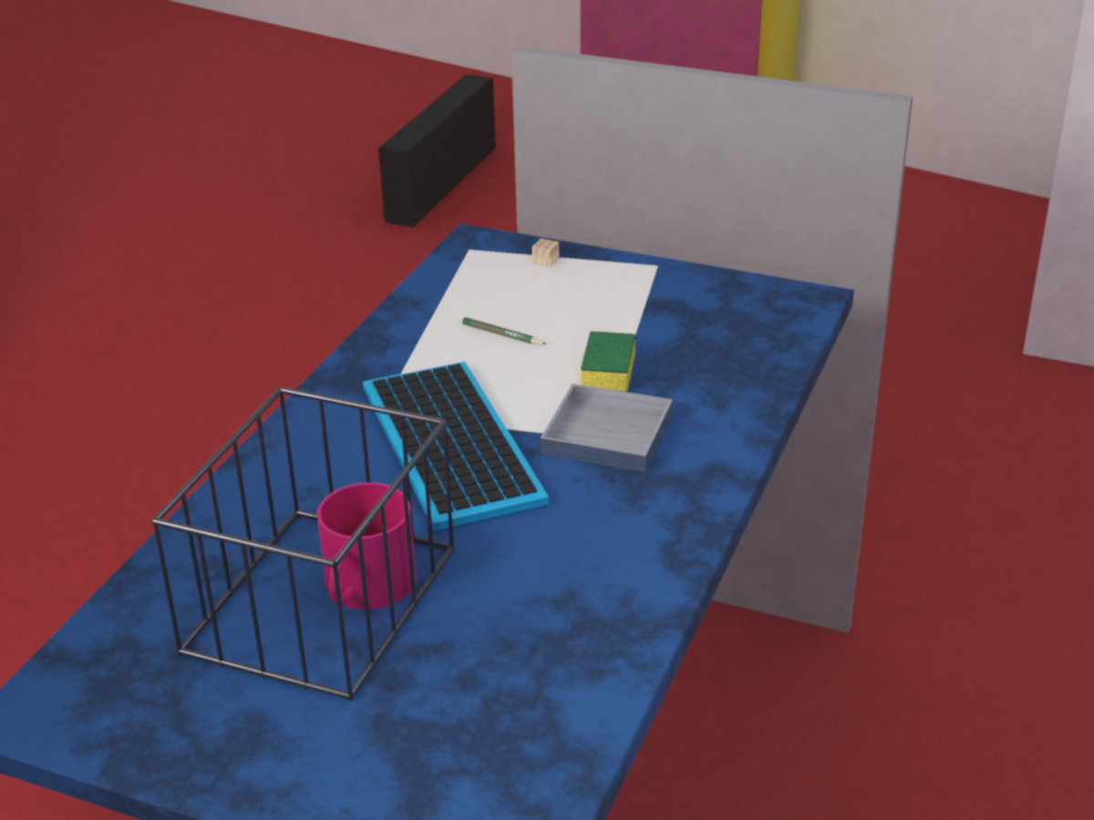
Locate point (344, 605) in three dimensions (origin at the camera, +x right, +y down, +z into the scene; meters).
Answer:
(-0.199, 0.191, 1.524)

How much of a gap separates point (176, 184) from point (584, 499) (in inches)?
113.24

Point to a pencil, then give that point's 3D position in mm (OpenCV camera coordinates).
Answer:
[501,331], at (-58, -101, 1991)

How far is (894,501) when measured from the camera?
9.883ft

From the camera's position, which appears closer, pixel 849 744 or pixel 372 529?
pixel 372 529

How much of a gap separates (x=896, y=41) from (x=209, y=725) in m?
3.238

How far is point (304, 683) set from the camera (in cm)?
145.7

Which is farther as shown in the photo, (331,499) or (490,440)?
(490,440)

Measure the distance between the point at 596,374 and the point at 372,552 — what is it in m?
0.460

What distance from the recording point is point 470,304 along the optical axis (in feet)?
6.781

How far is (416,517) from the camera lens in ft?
5.515

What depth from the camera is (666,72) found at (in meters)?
2.279

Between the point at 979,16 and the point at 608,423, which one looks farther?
the point at 979,16

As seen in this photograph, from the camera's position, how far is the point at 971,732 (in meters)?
2.497

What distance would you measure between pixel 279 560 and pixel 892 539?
1590 mm

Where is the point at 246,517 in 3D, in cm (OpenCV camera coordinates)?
(-30.4, 10.8, 157.6)

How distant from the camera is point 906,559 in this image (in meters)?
2.863

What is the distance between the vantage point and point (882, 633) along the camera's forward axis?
2.696 m

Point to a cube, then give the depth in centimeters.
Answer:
(545,252), 214.0 centimeters
